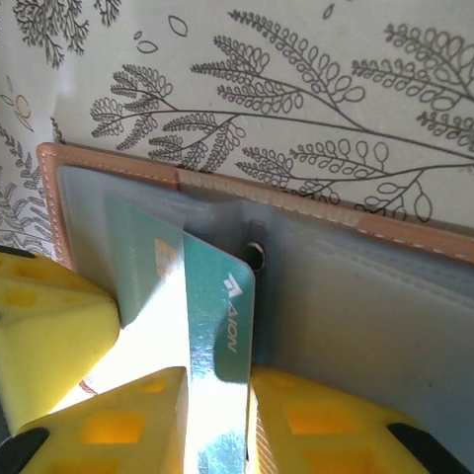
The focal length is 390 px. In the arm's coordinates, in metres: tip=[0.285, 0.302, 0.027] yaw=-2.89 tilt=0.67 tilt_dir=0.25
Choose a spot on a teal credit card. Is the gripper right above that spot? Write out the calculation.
Teal credit card: pixel (208, 286)
Where the gripper would land: (216, 383)
Gap right in the picture ≈ -0.001 m
Gap up in the picture ≈ 0.027 m
Picture right, in the arm's axes = (cos(yaw), sin(yaw)) = (cos(-2.89), sin(-2.89)) = (-0.969, -0.249)
Picture up, in the arm's axes = (-sin(yaw), cos(yaw)) = (0.249, -0.969)
Move = gap right × picture right + gap up × picture up = -0.001 × (-0.969, -0.249) + 0.027 × (0.249, -0.969) = (0.008, -0.026) m
Target = tip + move = (0.285, 0.302) + (0.008, -0.026) = (0.293, 0.276) m
Length of the move = √(0.008² + (-0.026)²) = 0.027 m
Lined up (within 0.02 m)? 0.027 ≥ 0.02, so no
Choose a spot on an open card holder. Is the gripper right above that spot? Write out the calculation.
Open card holder: pixel (366, 296)
Where the gripper would land: (216, 383)
Gap right in the picture ≈ 0.028 m
Gap up in the picture ≈ 0.032 m
Picture right, in the arm's axes = (cos(yaw), sin(yaw)) = (cos(-2.89), sin(-2.89)) = (-0.969, -0.249)
Picture up, in the arm's axes = (-sin(yaw), cos(yaw)) = (0.249, -0.969)
Move = gap right × picture right + gap up × picture up = 0.028 × (-0.969, -0.249) + 0.032 × (0.249, -0.969) = (-0.019, -0.038) m
Target = tip + move = (0.285, 0.302) + (-0.019, -0.038) = (0.266, 0.264) m
Length of the move = √((-0.019)² + (-0.038)²) = 0.042 m
Lined up (within 0.02 m)? 0.042 ≥ 0.02, so no
